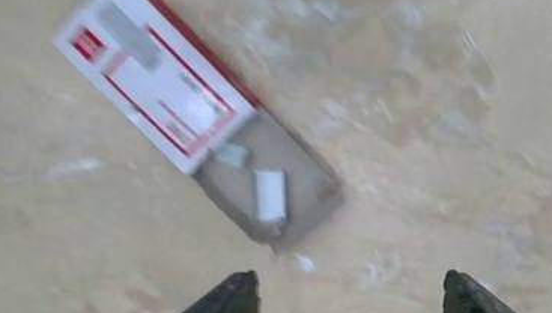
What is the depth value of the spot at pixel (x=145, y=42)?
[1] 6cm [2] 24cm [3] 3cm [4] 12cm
2
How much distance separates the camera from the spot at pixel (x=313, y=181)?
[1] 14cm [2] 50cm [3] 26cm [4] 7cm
3
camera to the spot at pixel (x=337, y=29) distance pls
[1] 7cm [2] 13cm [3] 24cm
3
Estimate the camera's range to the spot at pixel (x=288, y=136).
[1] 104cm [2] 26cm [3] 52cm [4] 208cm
2
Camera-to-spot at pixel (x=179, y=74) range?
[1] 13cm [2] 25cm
2
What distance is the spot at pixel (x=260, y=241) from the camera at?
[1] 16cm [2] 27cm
2
